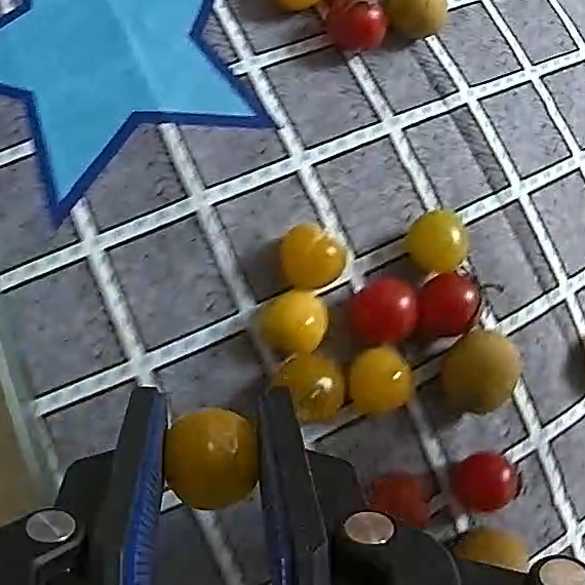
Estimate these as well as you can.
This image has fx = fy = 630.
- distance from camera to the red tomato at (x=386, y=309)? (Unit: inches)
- Roughly 7.7 inches
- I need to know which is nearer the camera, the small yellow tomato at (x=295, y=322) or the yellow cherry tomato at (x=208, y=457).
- The yellow cherry tomato
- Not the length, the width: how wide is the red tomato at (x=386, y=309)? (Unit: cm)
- Roughly 2.2 centimetres
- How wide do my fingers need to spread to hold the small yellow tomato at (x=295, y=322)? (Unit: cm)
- Roughly 2.1 centimetres
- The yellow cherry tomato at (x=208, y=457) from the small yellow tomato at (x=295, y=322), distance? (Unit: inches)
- Roughly 3.4 inches
